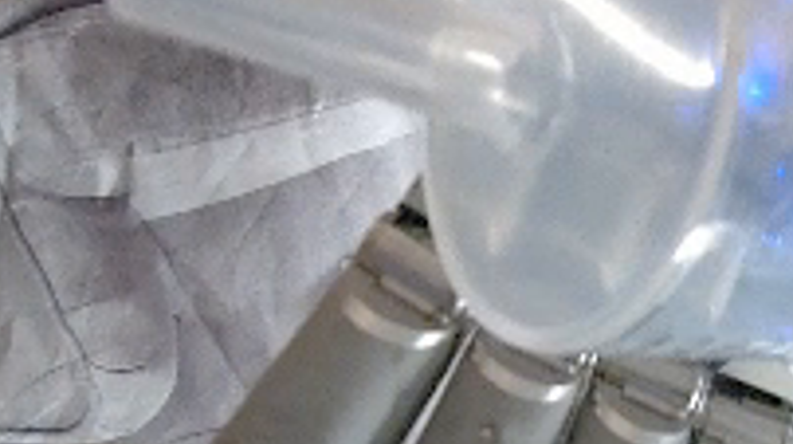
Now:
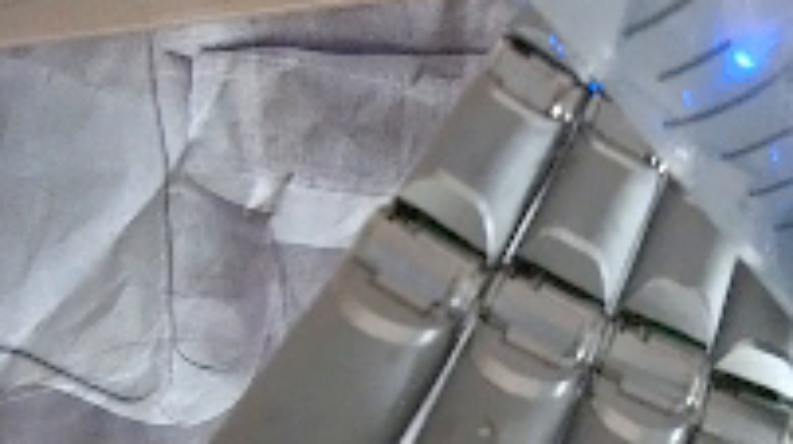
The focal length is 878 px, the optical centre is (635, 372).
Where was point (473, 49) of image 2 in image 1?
out of view
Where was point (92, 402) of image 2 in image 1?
out of view
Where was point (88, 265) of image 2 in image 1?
out of view
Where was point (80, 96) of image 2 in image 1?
out of view
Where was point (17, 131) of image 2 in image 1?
out of view
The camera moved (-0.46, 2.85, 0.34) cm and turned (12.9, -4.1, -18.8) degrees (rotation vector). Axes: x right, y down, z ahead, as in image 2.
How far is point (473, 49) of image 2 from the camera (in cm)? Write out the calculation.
Match in image 1: out of view, so can't triangulate
Estimated depth ≈ 55.6 cm
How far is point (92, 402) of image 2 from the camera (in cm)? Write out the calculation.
Match in image 1: out of view, so can't triangulate
Estimated depth ≈ 53.9 cm
